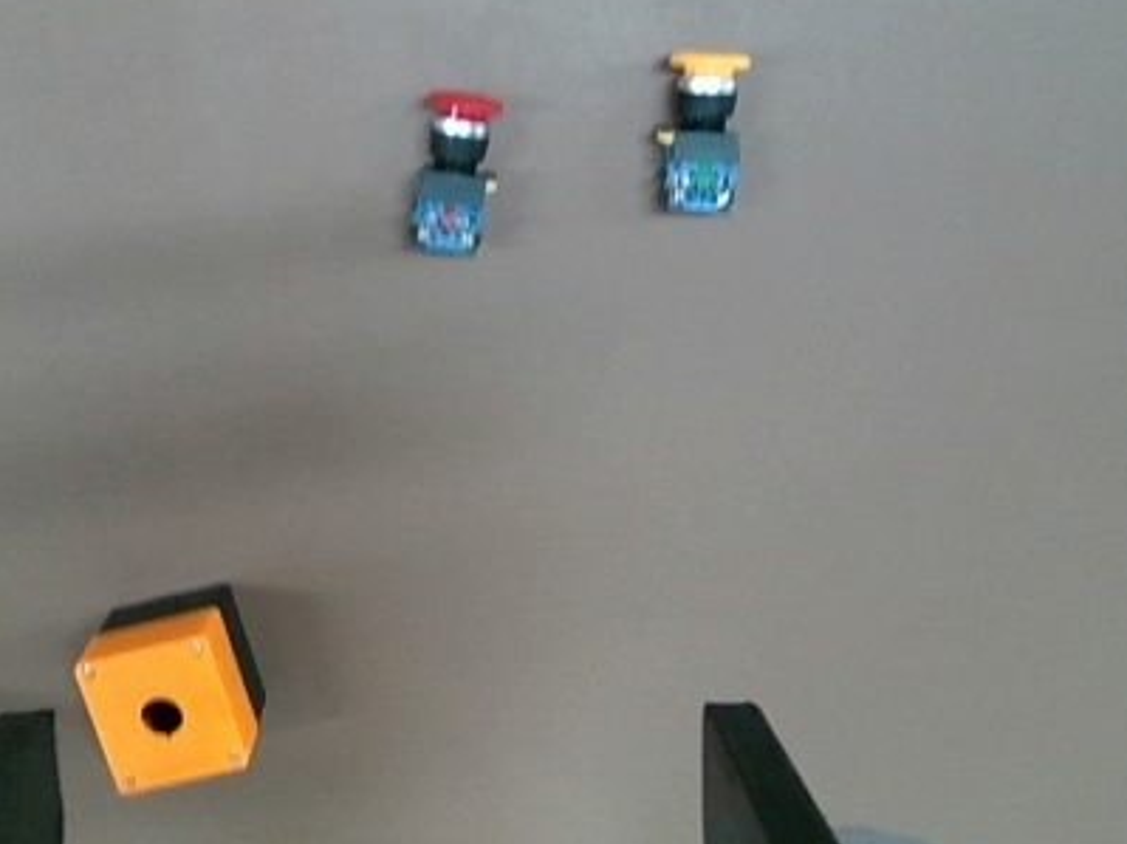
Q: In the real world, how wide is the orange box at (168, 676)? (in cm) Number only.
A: 8.7
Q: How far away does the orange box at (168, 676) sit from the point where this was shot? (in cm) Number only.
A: 55.5
